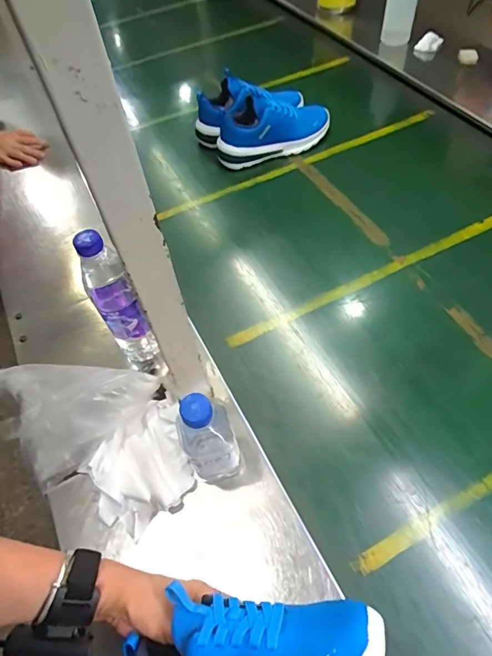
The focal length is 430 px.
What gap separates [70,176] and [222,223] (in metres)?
0.351

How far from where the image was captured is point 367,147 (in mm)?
959

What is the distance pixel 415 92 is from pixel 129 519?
4.216ft

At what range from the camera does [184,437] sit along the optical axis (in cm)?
45.8

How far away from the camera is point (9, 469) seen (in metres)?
1.265

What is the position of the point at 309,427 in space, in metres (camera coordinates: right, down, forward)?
(0.085, 0.135, 0.588)

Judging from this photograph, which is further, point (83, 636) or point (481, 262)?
point (481, 262)

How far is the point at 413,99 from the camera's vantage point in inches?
48.35

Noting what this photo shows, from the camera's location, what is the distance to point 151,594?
36.7cm

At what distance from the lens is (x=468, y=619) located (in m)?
0.459

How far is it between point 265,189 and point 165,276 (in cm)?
55.9

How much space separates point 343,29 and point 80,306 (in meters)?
1.157

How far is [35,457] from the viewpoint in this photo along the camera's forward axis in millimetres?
572

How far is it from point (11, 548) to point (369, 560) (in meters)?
0.376

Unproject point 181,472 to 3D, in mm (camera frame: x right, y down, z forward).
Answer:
(-80, 178, 534)

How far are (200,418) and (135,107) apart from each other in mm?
943

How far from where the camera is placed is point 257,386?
0.627m

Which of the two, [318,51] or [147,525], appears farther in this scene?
[318,51]

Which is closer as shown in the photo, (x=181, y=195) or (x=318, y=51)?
(x=181, y=195)

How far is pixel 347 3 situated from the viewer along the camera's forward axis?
3.996ft

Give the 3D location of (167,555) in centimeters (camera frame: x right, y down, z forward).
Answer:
(-9.2, 26.7, 50.8)

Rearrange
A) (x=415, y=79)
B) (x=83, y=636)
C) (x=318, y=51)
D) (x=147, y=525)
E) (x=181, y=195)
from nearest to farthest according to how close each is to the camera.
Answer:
1. (x=83, y=636)
2. (x=147, y=525)
3. (x=181, y=195)
4. (x=415, y=79)
5. (x=318, y=51)

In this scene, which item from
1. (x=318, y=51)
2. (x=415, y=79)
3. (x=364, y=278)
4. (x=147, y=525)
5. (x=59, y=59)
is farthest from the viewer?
(x=318, y=51)
